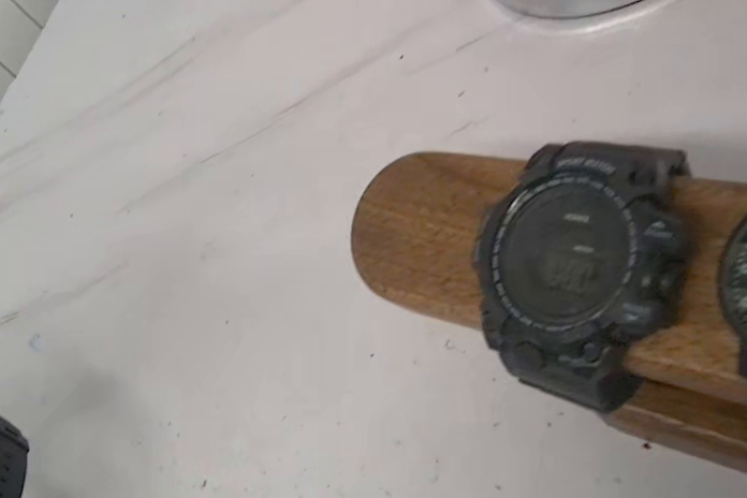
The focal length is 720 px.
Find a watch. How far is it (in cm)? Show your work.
Pixel: (585, 239)
Endpoints: (477, 246), (679, 290)
Apparent size = √((679 − 477)² + (290 − 246)²) = 207 px
Actual size ≈ 5.3 cm
Depth = focal length × actual size ÷ apparent size = 720 × 5.3 ÷ 207 = 18.4 cm
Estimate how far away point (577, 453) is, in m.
0.262
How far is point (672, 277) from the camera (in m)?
0.175
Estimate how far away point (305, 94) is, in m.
0.441
